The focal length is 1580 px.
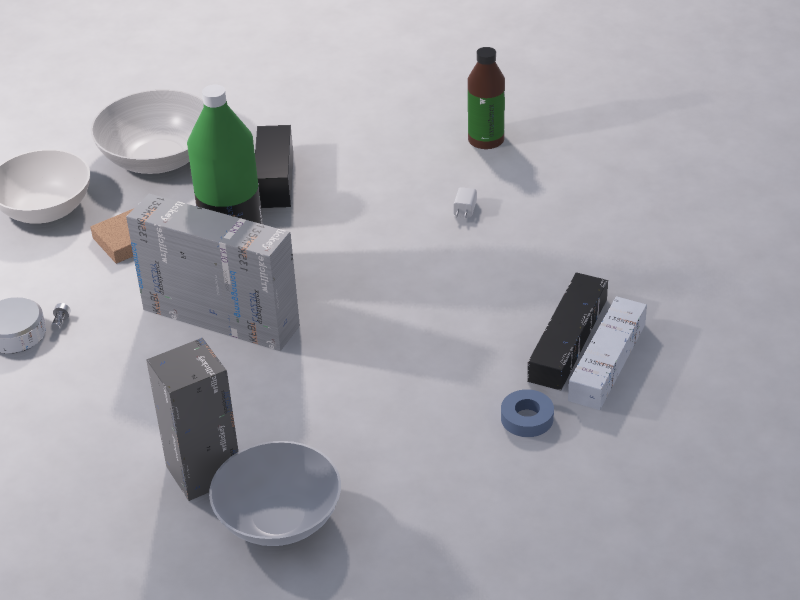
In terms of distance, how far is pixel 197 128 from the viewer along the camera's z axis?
2087mm

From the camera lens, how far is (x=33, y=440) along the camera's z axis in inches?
79.80

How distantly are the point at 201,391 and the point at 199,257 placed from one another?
299 mm

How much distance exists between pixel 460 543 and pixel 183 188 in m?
0.825

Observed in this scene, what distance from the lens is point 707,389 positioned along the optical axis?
2.056 metres

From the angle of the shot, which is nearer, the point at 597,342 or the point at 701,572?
the point at 701,572

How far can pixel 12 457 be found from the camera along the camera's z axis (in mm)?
2005

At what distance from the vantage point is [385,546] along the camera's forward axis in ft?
6.146

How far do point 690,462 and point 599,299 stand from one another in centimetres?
29.1

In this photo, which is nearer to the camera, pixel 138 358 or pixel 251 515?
pixel 251 515

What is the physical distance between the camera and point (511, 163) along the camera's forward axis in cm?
244.8

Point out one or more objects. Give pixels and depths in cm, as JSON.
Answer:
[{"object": "bowl", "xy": [275, 492], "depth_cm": 193.8}, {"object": "bottle", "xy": [486, 101], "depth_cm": 242.1}]

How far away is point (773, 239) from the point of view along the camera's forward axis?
2285 mm

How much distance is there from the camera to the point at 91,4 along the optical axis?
286.1 centimetres

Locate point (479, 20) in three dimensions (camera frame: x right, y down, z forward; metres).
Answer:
(0.139, -0.489, 2.774)

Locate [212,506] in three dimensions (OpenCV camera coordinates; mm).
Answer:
(-221, 243, 1863)

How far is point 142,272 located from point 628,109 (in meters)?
0.860

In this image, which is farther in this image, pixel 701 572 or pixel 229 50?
pixel 229 50
